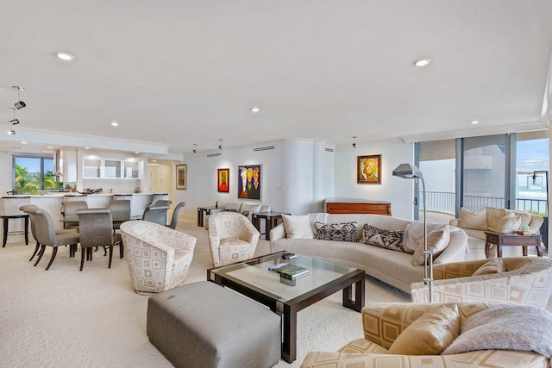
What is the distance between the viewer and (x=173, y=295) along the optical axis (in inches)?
85.4

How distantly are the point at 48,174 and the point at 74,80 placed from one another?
29.0 feet

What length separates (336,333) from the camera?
236 cm

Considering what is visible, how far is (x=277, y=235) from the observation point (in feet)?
13.9

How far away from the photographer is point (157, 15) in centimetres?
173

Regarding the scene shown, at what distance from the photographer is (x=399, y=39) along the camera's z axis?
79.0 inches

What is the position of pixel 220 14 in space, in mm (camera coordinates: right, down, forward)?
(-359, -1096, 1724)

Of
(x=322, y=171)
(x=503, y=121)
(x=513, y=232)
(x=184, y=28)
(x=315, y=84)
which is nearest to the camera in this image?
(x=184, y=28)

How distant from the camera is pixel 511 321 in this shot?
0.98m

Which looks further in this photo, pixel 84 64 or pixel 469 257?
pixel 469 257

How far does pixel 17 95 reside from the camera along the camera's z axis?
3.32 m

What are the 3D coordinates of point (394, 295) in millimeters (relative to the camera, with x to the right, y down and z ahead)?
(1394, 1308, 3143)

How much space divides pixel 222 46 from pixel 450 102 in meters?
3.14

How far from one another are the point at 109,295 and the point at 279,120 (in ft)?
11.5

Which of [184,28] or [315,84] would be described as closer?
[184,28]

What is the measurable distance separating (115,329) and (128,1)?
258 cm

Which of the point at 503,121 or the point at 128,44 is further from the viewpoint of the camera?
the point at 503,121

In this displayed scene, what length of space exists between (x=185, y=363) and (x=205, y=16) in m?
2.32

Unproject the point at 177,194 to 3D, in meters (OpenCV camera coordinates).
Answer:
(-3.79, 0.40, 10.25)

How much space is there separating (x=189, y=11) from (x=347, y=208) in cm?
583

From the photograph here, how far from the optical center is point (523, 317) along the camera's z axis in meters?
1.00

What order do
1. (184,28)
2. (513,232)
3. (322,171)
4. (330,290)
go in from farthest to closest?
(322,171), (513,232), (330,290), (184,28)

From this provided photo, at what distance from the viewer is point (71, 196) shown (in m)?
6.15
